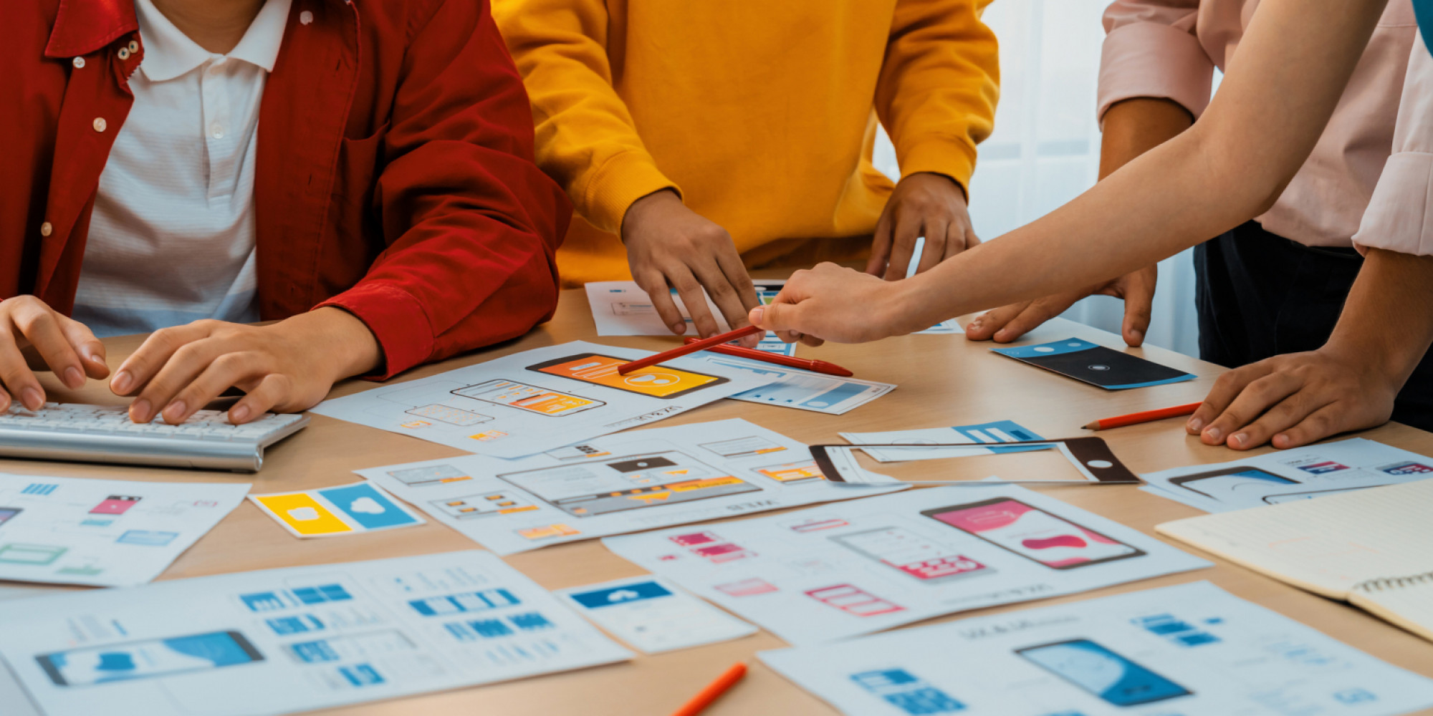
the orange pencil at 688,348 depth from viewpoint: 1.208 m
the wireframe sketch paper at 900,560 depth from viewpoint: 0.842 m
the red pen at 777,358 depth from viewpoint: 1.219 m
the surface at 1229,550 depth from viewpoint: 0.860 m
